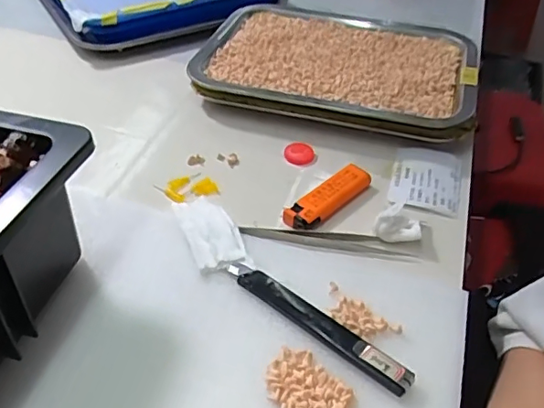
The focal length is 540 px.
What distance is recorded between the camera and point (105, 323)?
328 mm

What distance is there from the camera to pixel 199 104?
49.7 cm

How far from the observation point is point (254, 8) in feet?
1.940

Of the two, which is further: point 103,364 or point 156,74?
point 156,74

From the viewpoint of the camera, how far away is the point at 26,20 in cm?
63.0

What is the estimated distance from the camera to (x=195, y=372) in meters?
0.306

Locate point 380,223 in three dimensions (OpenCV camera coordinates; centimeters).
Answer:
(7.9, 1.4, 39.2)

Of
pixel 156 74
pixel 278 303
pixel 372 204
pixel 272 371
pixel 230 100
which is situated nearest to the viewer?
pixel 272 371

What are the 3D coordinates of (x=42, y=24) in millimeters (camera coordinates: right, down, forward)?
(-263, -206, 621)

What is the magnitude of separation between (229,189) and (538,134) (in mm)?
740

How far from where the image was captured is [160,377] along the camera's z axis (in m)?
0.304

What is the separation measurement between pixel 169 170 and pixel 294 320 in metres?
0.178

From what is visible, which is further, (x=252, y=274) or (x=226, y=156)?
(x=226, y=156)

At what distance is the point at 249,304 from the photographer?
1.120ft

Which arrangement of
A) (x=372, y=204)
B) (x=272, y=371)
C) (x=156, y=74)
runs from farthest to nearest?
(x=156, y=74)
(x=372, y=204)
(x=272, y=371)

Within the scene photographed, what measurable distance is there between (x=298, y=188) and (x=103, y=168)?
0.161m

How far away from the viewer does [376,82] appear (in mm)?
495

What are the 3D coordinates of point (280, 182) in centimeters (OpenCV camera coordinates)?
(0.7, -1.7, 43.7)

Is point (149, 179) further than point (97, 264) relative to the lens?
Yes

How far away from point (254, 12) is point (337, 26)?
93 mm

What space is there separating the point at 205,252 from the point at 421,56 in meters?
0.314

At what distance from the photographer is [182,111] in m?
0.496
